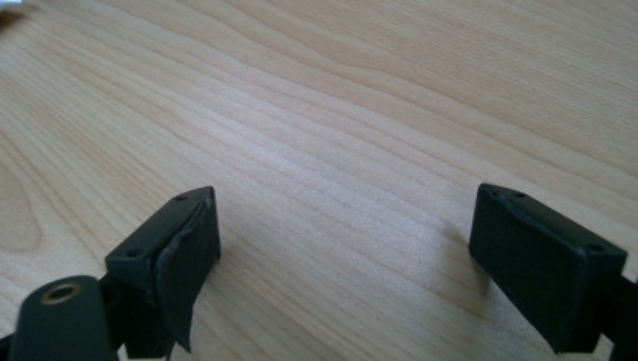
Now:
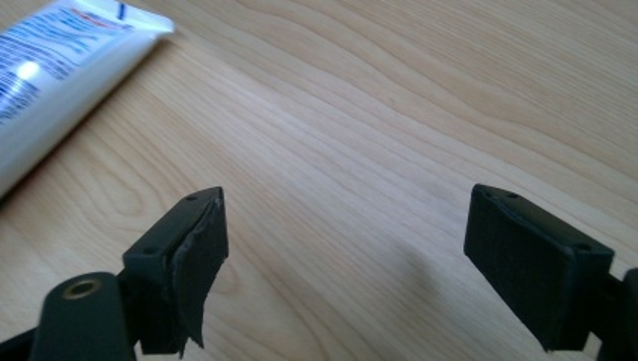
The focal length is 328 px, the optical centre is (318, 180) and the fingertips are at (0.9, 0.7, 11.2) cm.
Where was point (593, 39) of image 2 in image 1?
out of view
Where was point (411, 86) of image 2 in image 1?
[268, 42]
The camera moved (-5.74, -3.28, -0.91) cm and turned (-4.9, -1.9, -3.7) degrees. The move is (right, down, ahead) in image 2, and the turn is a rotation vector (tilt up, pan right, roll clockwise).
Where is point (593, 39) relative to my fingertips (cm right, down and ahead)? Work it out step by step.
In image 1: out of view, so can't triangulate
Depth ≈ 16.5 cm
Right of the camera ≈ 14.0 cm
Down from the camera ≈ -7.1 cm
Offset = (right, down, depth) − fingertips = (14.0, -7.1, 16.5) − (0.9, 0.7, 11.2) = (13.1, -7.8, 5.3) cm
Between the fingers? no
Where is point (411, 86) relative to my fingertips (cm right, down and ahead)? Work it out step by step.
In image 1: (268, 42)
Lens distortion: small
Without the rotation = (268, 42) rotated by (4.9, 1.9, 3.7) degrees = (287, 6)
Shift in x = 287 − 411 = -124 px
Pixels from centre = 287 − 318 = -31 px
Depth = (focal length × move right − pixels from centre × move ahead) ÷ shift = (328 × (-5.74) − (-31) × (-0.91)) ÷ (-124) = (-1882.72 − 28.21) ÷ (-124) = -1910.93 ÷ (-124) = 15.4 cm
Right of the camera = (x − centre x) × depth ÷ focal length = (411 − 318) × 15.4 ÷ 328 = 4.4 cm
Down from the camera = (y − centre y) × depth ÷ focal length = (86 − 180) × 15.4 ÷ 328 = -4.4 cm
Offset = (right, down, depth) − fingertips = (4.4, -4.4, 15.4) − (0.9, 0.7, 11.2) = (3.5, -5.1, 4.2) cm
Between the fingers? no
